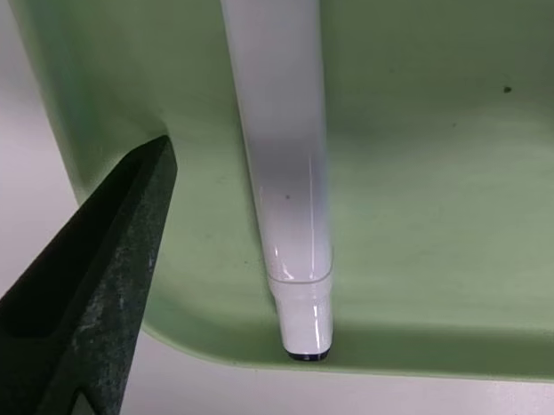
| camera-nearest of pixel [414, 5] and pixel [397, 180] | Pixel [414, 5]. |
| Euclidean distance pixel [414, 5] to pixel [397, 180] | 4.2 centimetres. |
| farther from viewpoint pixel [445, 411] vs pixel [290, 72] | Pixel [445, 411]. |
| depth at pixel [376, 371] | 16.1 centimetres. |
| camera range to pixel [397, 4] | 10.2 centimetres. |
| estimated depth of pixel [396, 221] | 13.8 centimetres. |
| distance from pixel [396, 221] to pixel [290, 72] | 5.3 centimetres. |
